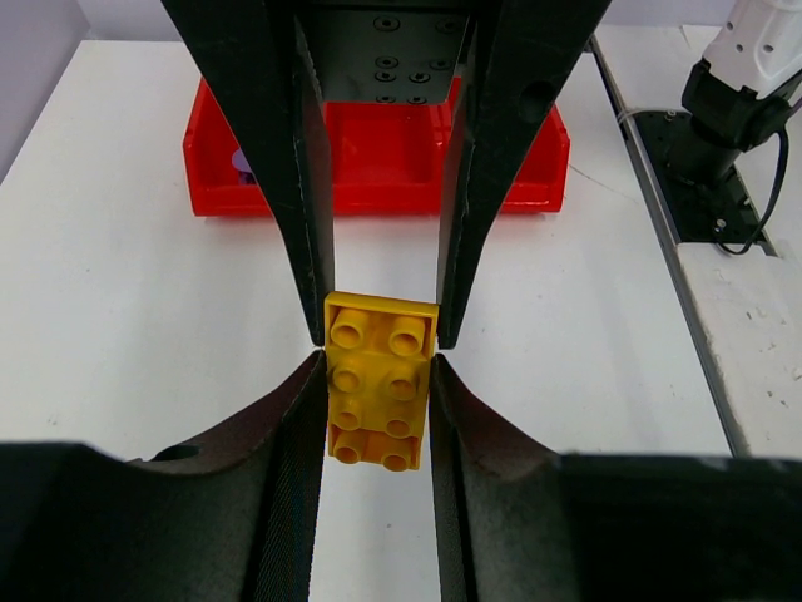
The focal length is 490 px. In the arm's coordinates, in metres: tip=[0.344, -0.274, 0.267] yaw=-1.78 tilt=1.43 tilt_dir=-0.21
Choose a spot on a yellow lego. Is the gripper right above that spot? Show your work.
Yellow lego: pixel (380, 339)
Going straight down, the gripper lands at: (379, 362)
Gap right in the picture: about 0.001 m
Gap up in the picture: about 0.001 m
Picture right, in the arm's axes = (cos(yaw), sin(yaw)) = (cos(-1.78), sin(-1.78)) = (-0.208, -0.978)
Picture up, in the arm's axes = (-sin(yaw), cos(yaw)) = (0.978, -0.208)
Move = gap right * picture right + gap up * picture up = 0.001 * (-0.208, -0.978) + 0.001 * (0.978, -0.208) = (0.001, -0.001) m
Goal = tip + move = (0.344, -0.274) + (0.001, -0.001) = (0.345, -0.275) m
Distance to move = sqrt(0.001^2 + (-0.001)^2) = 0.001 m
Lined up (within 0.02 m)? 0.001 < 0.02, so yes
